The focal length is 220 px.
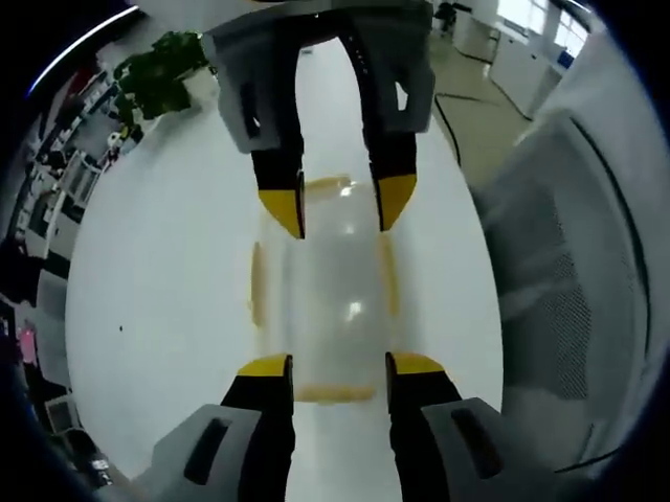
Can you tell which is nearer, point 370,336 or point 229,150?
point 370,336

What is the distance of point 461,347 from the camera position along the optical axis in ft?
0.648

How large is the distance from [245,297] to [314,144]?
23.5 centimetres

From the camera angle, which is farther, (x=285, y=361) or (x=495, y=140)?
(x=495, y=140)

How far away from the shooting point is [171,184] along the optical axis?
324mm

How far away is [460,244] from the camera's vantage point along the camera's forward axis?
0.774 feet

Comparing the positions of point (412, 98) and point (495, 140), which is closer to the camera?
point (412, 98)

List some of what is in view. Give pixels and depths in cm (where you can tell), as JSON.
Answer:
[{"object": "grey mesh chair", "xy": [566, 303]}, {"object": "clear plastic container", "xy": [327, 298]}, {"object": "white bench", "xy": [157, 314], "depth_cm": 24.1}, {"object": "green plant", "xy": [162, 73]}]

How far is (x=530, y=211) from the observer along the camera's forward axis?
0.645 feet

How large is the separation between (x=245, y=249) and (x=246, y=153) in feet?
0.611

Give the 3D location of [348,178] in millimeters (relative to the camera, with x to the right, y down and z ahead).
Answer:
(9, -96, 279)

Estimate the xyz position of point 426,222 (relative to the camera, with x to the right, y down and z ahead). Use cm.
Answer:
(10.1, -3.5, 24.9)

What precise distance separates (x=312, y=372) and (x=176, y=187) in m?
0.386

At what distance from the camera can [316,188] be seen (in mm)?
277

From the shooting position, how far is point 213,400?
19.8cm

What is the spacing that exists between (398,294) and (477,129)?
5.752 ft

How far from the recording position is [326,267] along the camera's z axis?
9.52 inches

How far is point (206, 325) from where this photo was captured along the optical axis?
231 millimetres
